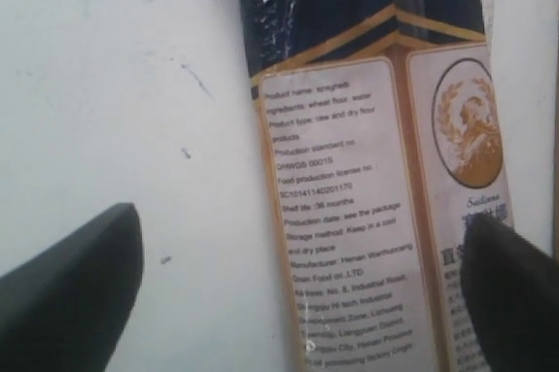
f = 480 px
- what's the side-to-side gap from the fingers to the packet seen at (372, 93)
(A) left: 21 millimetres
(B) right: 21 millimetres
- B
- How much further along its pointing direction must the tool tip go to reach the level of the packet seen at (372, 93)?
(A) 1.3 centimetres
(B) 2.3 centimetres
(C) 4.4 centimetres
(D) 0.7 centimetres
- C
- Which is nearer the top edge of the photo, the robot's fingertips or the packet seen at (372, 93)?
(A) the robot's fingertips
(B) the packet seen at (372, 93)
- B
